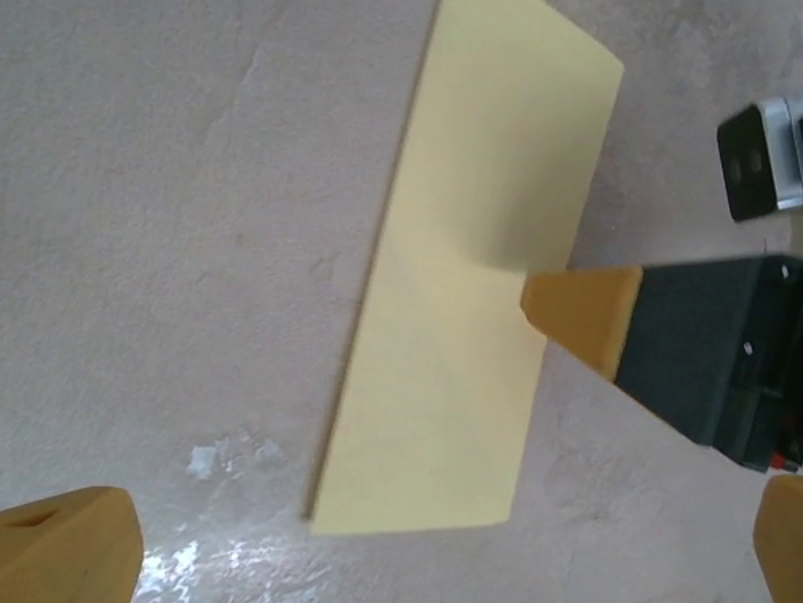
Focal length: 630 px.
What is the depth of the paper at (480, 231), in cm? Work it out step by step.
Actual size ≈ 20.2 cm
Edges: (404, 530), (540, 0)
Size in pixels = √((540 - 404)² + (530 - 0)²) = 547 px
Distance = focal length × actual size / size in pixels = 630 × 20.2 / 547 = 23.3 cm
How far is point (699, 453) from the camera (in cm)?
38.4
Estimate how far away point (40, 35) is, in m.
0.13
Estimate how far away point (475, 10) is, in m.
0.21
